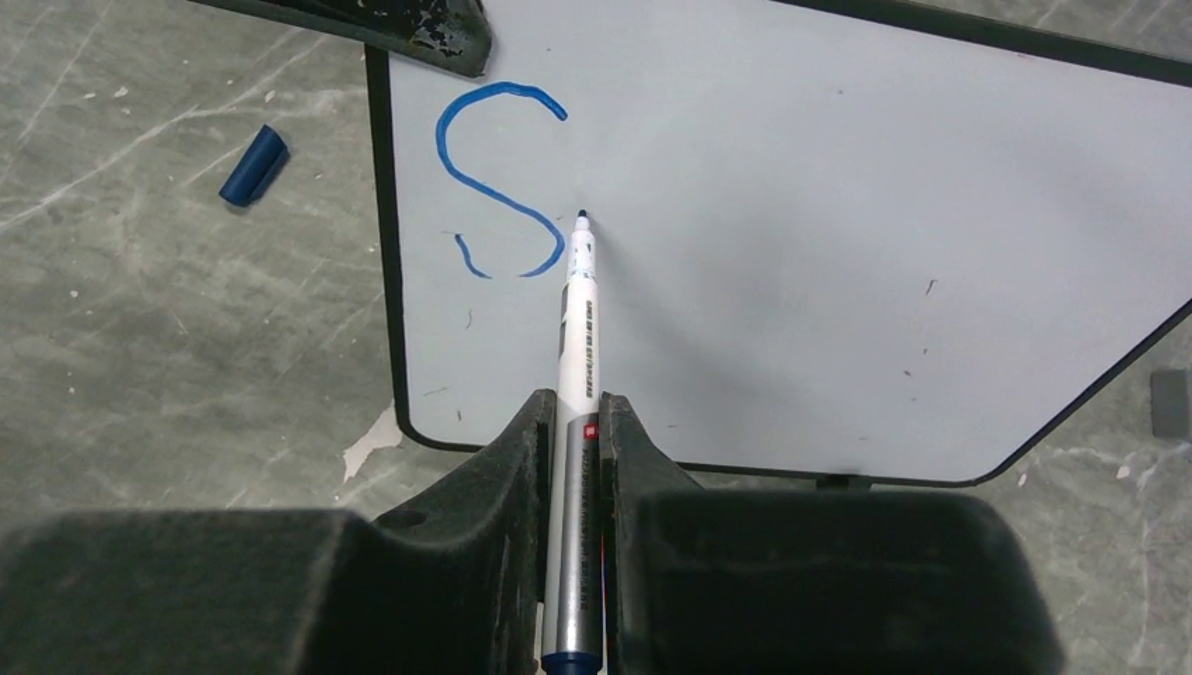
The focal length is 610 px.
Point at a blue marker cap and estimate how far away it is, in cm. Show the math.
Position in the image: (266, 153)
Endpoints: (232, 204), (279, 136)
Apparent size = sqrt((279 - 232)^2 + (204 - 136)^2) = 83 px
True size ≈ 4.1 cm
Distance from the camera = focal length * true size / apparent size = 610 * 4.1 / 83 = 30.1 cm
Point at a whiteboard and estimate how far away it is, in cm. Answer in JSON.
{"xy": [887, 200], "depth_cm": 19.1}
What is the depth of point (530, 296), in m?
0.22
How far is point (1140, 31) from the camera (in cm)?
44.5
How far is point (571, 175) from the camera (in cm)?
18.2
